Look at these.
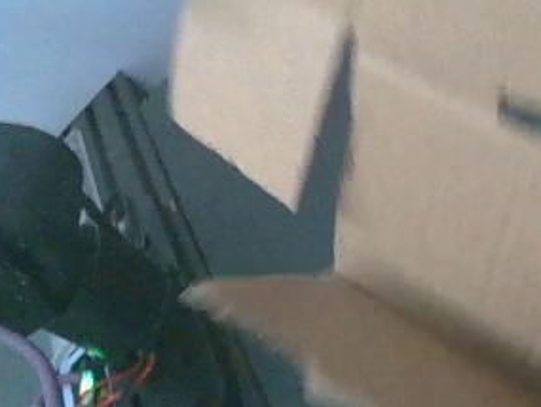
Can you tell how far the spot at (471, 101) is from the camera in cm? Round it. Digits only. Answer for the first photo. 12
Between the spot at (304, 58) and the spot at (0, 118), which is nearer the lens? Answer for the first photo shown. spot at (304, 58)
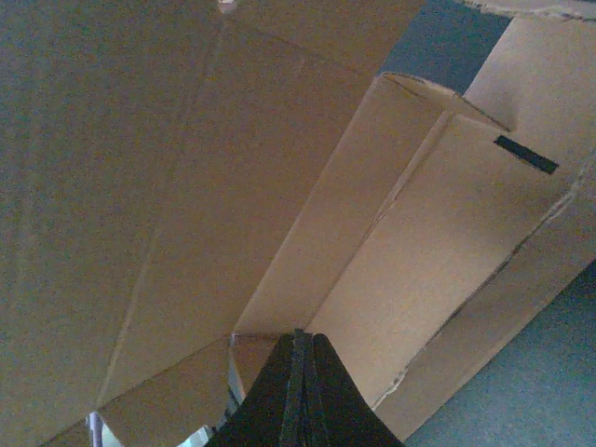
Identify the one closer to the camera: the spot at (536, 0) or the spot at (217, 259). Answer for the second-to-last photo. spot at (536, 0)
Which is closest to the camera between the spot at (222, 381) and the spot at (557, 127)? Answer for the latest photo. spot at (557, 127)
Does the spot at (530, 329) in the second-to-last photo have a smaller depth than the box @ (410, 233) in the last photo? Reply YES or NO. YES
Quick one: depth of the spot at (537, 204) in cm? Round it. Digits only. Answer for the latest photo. 14
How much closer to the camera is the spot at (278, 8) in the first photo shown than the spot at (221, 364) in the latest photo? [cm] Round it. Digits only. 8
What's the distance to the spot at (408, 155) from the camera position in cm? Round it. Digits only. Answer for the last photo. 19
